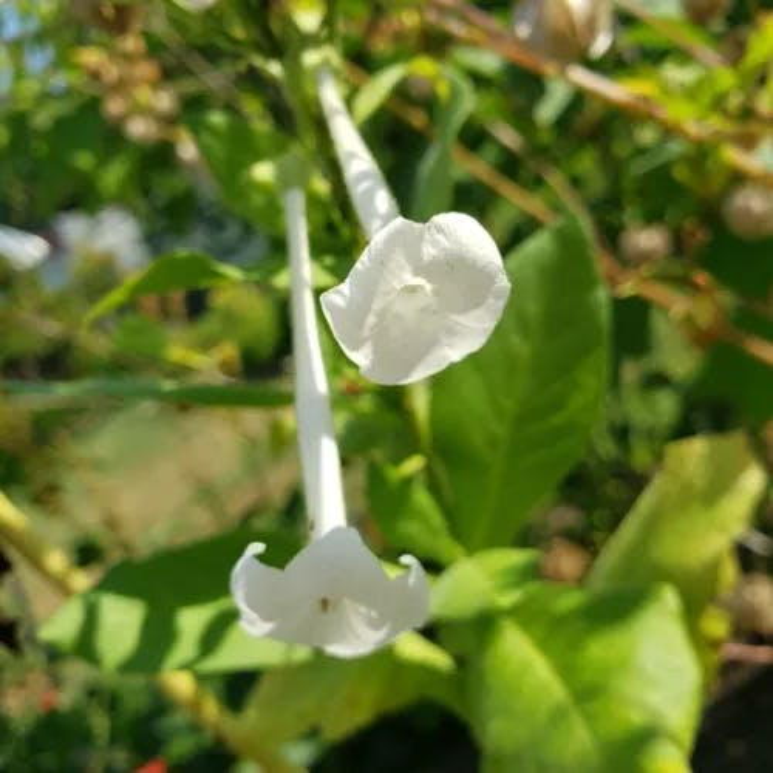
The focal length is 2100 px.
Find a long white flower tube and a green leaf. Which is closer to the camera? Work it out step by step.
Long white flower tube: pixel (333, 555), depth: about 34.9 cm
Green leaf: pixel (524, 390), depth: about 45.7 cm
Compare the depths: 34.9 < 45.7
Answer: long white flower tube
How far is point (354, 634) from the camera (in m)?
0.37
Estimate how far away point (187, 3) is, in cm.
42.8
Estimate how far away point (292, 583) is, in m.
0.35
